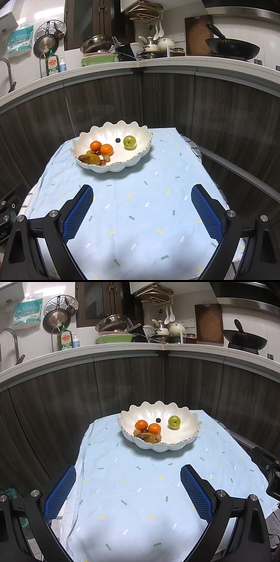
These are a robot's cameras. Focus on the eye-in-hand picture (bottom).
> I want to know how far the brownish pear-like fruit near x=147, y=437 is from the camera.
36 centimetres
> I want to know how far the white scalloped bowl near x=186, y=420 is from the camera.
50 centimetres
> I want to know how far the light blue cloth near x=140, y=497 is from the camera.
26 centimetres
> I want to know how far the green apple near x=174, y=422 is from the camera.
47 centimetres
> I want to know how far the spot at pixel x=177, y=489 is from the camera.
27 centimetres
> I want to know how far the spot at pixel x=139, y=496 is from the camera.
26 centimetres
